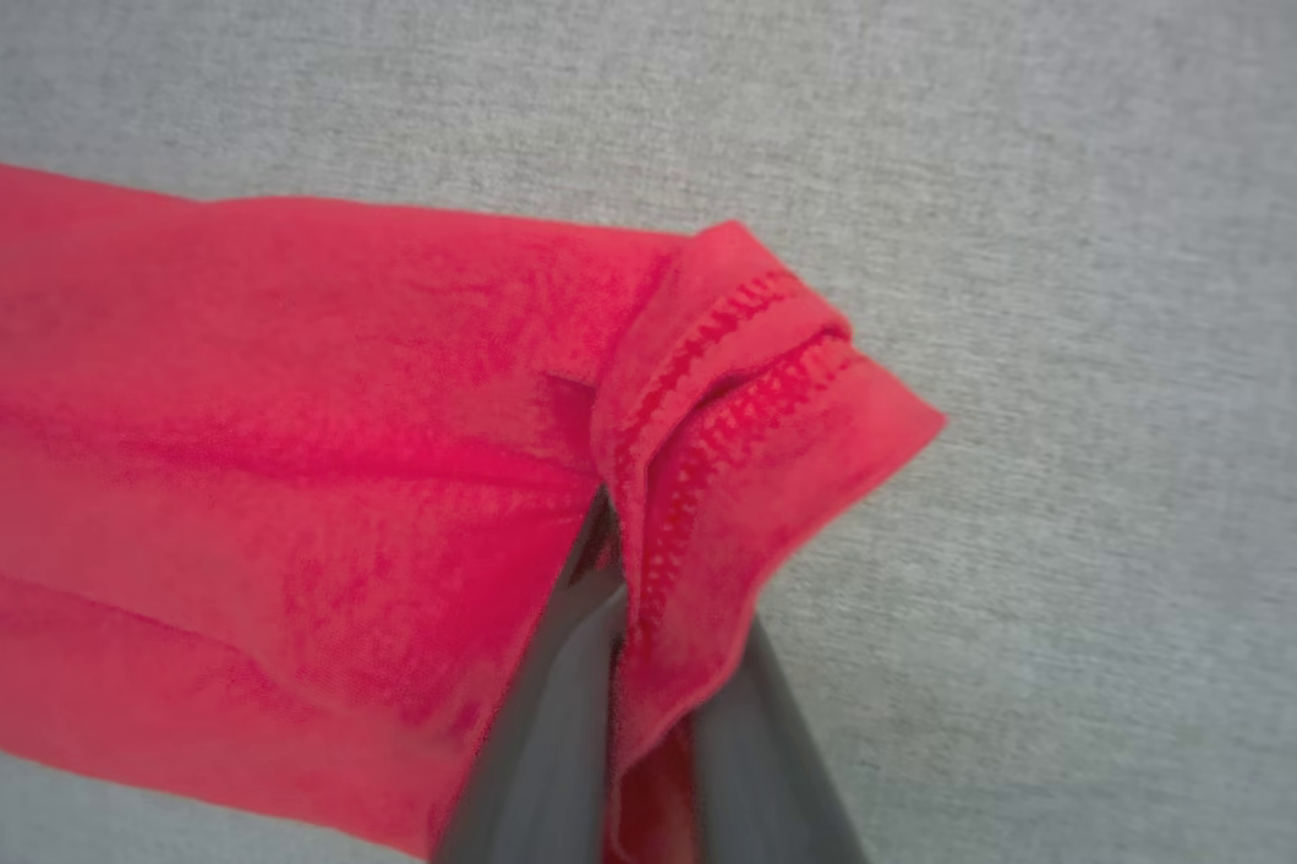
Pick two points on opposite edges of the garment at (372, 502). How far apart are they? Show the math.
Physical span ≈ 13.8 cm
Edges: (341, 829), (400, 208)
Span in the image = √((400 - 341)² + (829 - 208)²) = 624 px
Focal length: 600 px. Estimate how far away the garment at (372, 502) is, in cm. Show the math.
Distance from the camera = focal length · physical span / span in the image = 600 · 13.8 / 624 = 13.3 cm
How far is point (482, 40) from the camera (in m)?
0.12
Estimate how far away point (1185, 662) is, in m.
0.11
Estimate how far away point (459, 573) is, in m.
0.12
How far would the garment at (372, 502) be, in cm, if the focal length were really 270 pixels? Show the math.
Distance from the camera = focal length · physical span / span in the image = 270 · 13.8 / 624 = 6.0 cm
